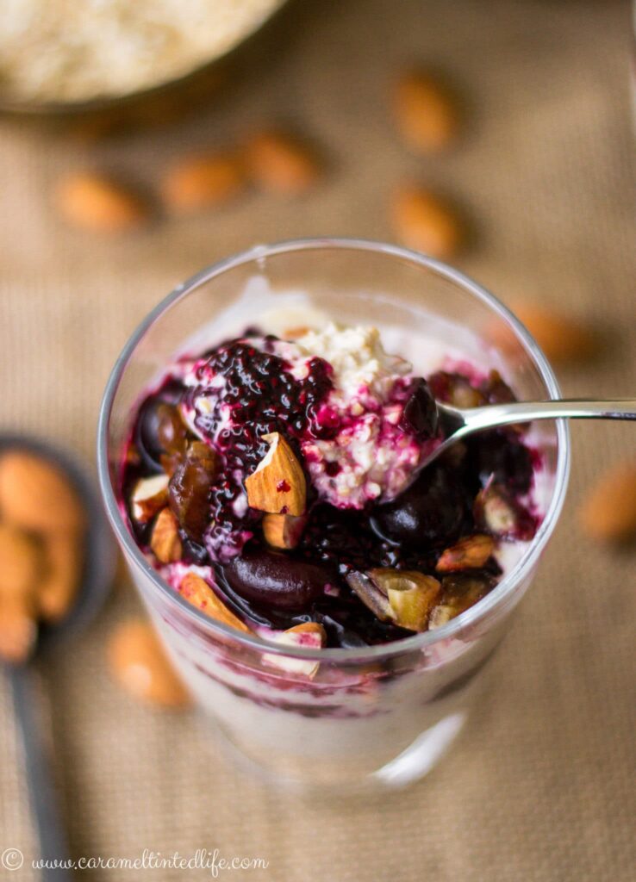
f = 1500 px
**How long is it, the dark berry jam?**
roughly 70 mm

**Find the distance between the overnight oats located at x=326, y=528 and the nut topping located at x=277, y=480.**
roughly 15 mm

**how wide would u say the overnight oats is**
roughly 72 mm

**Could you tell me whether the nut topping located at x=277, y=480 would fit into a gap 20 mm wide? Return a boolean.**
true

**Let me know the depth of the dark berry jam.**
roughly 255 mm

